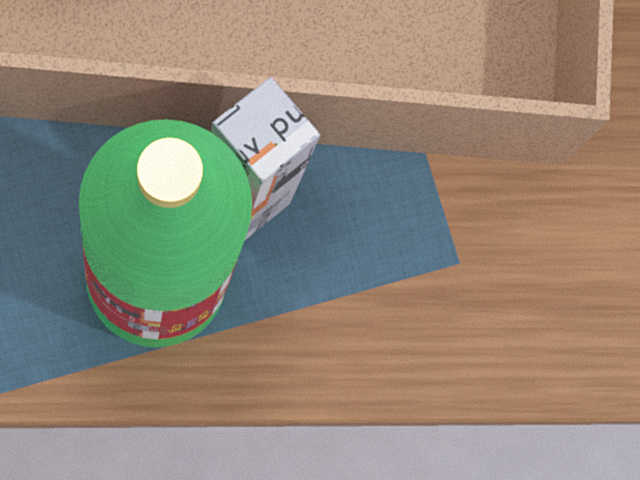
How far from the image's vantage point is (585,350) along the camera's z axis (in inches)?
47.56

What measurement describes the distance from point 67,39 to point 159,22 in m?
0.060

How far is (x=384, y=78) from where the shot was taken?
4.017 ft

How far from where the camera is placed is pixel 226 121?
40.05 inches

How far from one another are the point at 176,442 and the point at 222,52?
2.316 feet

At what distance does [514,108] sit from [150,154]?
0.299 metres

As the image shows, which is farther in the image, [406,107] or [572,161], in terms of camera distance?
[572,161]

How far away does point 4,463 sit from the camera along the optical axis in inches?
71.64

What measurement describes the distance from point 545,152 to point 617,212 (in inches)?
2.73

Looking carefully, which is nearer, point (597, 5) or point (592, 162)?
point (597, 5)

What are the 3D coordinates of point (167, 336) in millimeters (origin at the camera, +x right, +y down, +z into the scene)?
(-92, 58, 1132)

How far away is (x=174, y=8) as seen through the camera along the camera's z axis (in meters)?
1.218

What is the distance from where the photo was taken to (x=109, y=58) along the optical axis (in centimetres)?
120.7

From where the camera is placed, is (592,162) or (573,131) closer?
(573,131)

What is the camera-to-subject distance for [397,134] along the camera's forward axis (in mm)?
1177

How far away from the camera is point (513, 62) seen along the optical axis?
4.054 feet

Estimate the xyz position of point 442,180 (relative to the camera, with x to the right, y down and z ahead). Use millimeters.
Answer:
(79, -39, 1219)
